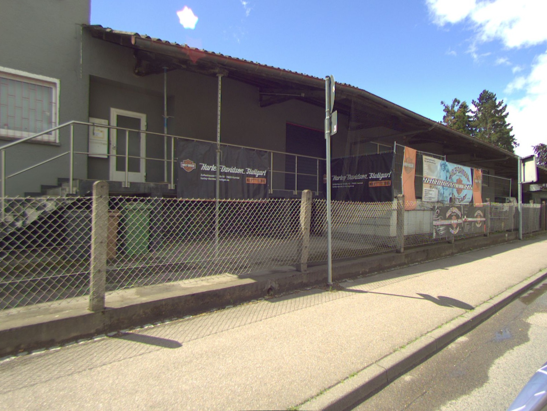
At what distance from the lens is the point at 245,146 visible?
9.04 m

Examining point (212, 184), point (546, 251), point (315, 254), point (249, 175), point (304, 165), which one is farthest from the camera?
point (304, 165)

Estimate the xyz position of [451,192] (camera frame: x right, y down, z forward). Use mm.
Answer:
(6229, -444, 11806)

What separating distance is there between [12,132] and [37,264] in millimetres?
3120

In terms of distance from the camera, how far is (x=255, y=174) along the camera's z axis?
30.2 feet

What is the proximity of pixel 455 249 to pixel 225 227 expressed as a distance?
6637mm

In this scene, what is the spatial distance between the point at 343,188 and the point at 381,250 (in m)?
2.31

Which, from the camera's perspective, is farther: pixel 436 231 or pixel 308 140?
pixel 308 140

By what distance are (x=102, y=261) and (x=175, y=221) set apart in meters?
3.40

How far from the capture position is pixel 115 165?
352 inches

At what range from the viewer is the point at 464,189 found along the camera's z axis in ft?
41.3

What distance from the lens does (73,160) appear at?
6369 mm

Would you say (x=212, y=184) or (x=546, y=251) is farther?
(x=546, y=251)

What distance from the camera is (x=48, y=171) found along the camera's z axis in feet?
24.8

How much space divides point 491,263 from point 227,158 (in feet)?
22.2

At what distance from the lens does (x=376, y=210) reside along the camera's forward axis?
973 cm

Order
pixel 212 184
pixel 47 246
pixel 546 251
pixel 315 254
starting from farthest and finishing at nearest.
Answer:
pixel 546 251, pixel 212 184, pixel 315 254, pixel 47 246

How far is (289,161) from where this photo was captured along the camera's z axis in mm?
12834

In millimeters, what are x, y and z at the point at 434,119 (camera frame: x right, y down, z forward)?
(5638, -2900, 11833)

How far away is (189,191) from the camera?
7.99 metres

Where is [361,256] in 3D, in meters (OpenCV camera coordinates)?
(1.91, 1.06, 7.38)

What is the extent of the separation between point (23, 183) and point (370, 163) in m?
8.58

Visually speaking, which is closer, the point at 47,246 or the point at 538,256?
the point at 47,246
